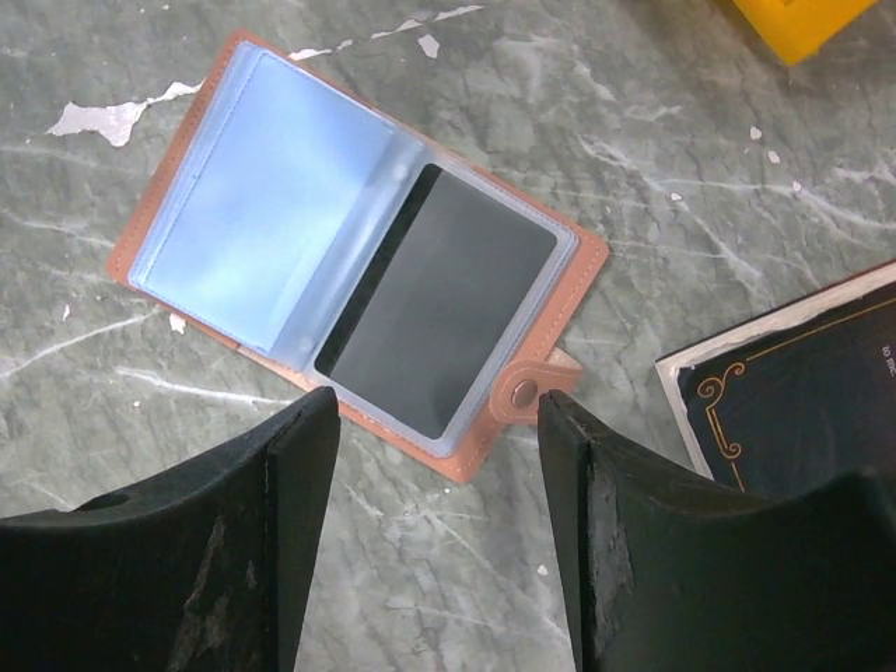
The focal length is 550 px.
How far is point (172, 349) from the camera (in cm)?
21.6
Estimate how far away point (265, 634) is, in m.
0.091
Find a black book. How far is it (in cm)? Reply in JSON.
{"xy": [781, 399], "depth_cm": 18.4}
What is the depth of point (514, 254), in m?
0.201
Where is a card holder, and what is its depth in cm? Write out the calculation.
Pixel: (312, 231)
Endpoints: (168, 150), (572, 385)
Apparent span = sqrt((572 - 168)^2 + (385 - 150)^2) = 467 px
Physical span: about 17.6 cm
Distance = focal length * physical span / apparent span = 550 * 17.6 / 467 = 20.7 cm
